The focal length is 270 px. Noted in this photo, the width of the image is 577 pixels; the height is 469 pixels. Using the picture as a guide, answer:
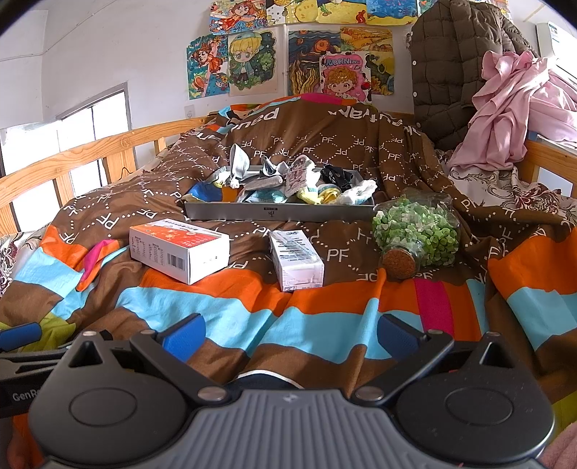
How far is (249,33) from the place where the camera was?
1114 mm

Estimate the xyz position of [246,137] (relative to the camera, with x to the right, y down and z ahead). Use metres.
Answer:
(-0.135, -0.318, 0.830)

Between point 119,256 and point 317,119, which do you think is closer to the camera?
point 119,256

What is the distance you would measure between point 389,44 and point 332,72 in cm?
34.4

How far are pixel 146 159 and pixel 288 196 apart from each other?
56.28 inches

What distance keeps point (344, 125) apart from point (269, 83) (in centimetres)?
65.2

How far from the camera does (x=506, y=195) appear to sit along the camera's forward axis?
0.388 metres

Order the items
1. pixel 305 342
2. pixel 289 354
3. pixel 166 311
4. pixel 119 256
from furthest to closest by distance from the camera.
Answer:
pixel 119 256 > pixel 166 311 > pixel 305 342 > pixel 289 354

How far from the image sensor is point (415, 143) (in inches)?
29.99

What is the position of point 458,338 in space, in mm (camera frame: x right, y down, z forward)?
(164, 98, 207)

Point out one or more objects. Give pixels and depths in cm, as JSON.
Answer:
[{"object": "grey tray", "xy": [280, 211], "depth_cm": 47.4}, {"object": "wooden bed rail", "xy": [70, 159], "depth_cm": 48.0}, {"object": "brown jacket", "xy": [454, 72], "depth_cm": 67.8}, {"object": "orange-and-white box", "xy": [179, 249], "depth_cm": 29.1}, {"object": "small white carton", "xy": [297, 264], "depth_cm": 32.0}]

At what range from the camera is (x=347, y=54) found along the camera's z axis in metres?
1.089

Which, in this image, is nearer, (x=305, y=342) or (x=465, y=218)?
(x=305, y=342)

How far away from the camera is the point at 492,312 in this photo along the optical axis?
0.202m

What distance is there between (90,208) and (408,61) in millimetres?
1413

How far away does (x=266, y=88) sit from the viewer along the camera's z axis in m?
1.245

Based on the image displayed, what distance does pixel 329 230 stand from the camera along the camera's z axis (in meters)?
0.435

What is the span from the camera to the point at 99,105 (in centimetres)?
143.8
